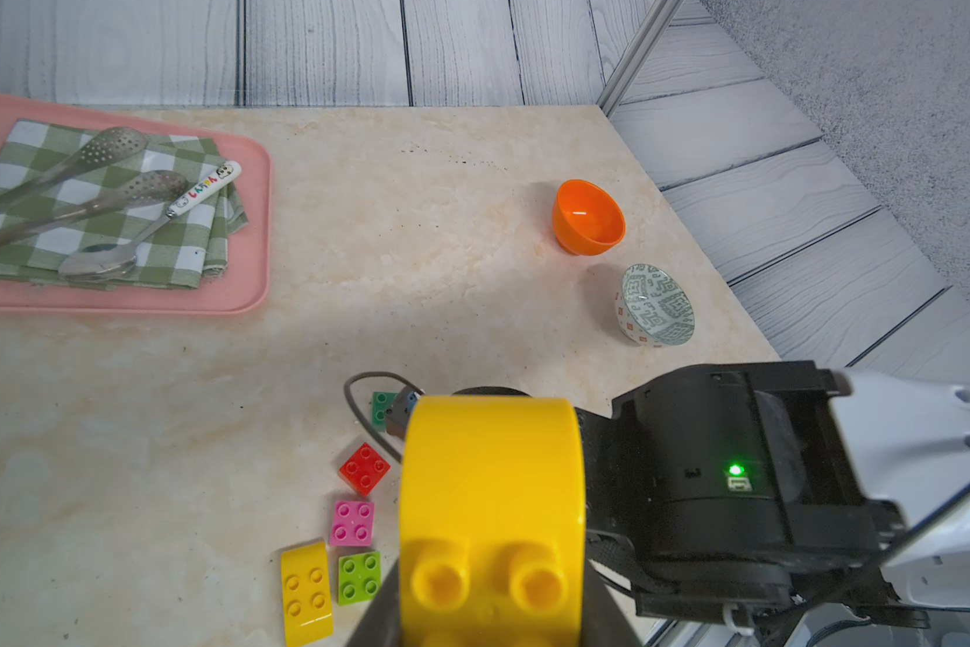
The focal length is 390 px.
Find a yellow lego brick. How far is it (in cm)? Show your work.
Pixel: (306, 589)
Edges: (283, 597), (329, 593)
Size in pixels = sqrt((329 - 283)^2 + (597 - 593)^2) = 46 px
Physical size ≈ 3.2 cm
Depth = focal length * physical size / size in pixels = 390 * 3.2 / 46 = 27.1 cm
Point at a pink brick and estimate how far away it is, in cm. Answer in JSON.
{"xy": [352, 523], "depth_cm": 31.4}
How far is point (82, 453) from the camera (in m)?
0.285
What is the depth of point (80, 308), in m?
0.316
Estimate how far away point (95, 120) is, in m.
0.375
